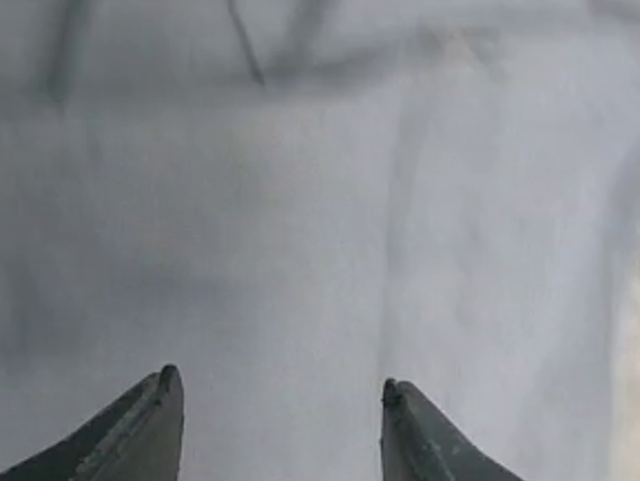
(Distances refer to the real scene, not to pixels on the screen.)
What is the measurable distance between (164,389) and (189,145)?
0.083 metres

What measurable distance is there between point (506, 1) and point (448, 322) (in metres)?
0.105

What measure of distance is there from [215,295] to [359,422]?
81 mm

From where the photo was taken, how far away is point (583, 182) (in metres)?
0.326

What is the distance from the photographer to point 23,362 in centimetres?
19.1

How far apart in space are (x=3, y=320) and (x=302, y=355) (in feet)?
0.299

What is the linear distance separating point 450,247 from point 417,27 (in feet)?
0.241

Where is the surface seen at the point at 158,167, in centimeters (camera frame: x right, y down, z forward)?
(-3.7, -1.7, 20.2)

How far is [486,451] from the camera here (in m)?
0.332

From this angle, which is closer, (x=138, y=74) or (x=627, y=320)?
(x=138, y=74)

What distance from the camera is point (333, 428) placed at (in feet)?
0.882

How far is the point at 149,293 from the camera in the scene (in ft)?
0.684

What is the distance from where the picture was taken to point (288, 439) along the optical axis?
0.841 feet

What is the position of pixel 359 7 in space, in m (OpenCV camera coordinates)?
(0.010, -0.061, 0.231)

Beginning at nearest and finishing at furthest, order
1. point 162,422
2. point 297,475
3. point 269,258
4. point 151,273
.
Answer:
point 162,422, point 151,273, point 269,258, point 297,475

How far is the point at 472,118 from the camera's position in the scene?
273 mm

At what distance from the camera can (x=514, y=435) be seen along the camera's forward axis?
34.3 centimetres

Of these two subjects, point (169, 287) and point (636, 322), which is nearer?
point (169, 287)

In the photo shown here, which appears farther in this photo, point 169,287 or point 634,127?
point 634,127

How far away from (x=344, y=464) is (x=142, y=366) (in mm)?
93

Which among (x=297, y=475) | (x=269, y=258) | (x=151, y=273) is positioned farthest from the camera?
(x=297, y=475)

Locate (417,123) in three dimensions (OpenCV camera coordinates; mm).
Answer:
(29, -34, 257)

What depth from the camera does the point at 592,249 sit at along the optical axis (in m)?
0.343
